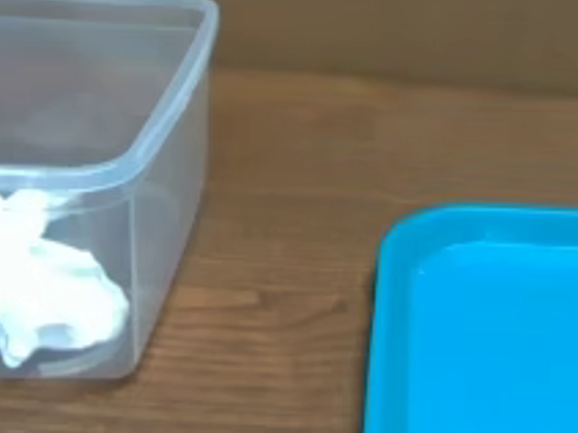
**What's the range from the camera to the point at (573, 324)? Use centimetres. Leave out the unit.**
37.8

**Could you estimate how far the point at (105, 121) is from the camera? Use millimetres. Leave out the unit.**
489

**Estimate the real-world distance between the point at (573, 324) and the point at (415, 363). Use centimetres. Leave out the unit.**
7.6

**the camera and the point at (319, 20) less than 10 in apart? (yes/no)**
no

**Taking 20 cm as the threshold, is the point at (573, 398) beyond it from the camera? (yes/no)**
yes

